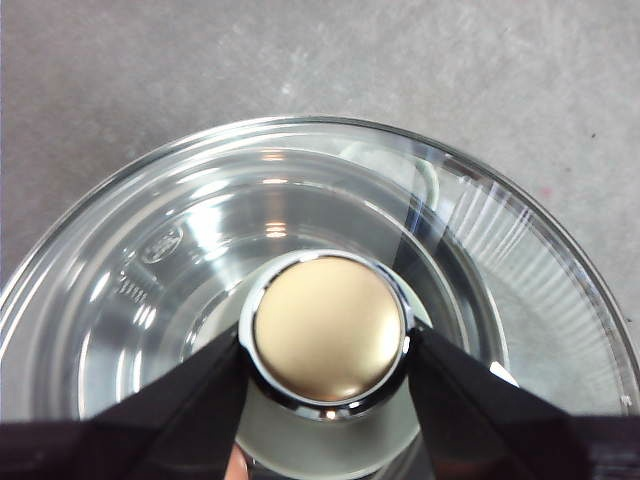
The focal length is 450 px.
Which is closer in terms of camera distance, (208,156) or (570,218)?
(208,156)

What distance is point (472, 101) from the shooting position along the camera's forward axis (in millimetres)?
458

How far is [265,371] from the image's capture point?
0.106 m

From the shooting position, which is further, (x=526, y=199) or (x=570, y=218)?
(x=570, y=218)

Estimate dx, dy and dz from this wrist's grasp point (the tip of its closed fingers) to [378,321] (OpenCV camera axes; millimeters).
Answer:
(12, -7, -22)

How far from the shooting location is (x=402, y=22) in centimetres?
48.3

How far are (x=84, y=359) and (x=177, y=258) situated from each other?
0.209 feet

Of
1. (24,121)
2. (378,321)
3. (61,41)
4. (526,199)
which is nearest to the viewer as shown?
(378,321)

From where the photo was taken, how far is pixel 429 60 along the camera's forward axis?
470 millimetres

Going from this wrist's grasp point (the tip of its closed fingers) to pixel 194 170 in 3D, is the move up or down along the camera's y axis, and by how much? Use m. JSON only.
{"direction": "up", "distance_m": 0.060}

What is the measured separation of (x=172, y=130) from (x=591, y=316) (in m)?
0.362

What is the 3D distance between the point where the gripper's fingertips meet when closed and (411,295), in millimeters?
36

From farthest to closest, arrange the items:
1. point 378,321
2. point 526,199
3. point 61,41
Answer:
point 61,41 > point 526,199 > point 378,321

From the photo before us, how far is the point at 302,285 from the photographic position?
11.4 cm

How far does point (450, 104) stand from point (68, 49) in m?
0.373

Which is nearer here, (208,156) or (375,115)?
(208,156)

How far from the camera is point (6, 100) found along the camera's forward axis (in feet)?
1.350

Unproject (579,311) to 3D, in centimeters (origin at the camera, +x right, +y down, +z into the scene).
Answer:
(12.1, 3.4, 22.0)

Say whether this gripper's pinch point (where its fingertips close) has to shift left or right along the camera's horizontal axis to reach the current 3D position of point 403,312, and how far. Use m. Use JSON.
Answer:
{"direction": "right", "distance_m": 0.019}

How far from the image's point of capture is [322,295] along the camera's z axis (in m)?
0.113

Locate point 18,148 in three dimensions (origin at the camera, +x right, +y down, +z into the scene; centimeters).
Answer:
(-26.9, -8.0, 39.8)

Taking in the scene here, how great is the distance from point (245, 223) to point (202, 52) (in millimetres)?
275

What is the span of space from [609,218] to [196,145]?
0.391m

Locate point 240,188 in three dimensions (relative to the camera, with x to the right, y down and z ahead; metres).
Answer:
(-0.045, -0.027, 0.236)

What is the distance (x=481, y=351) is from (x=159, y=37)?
16.34 inches

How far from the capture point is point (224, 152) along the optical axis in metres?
0.219

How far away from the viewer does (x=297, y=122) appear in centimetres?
22.6
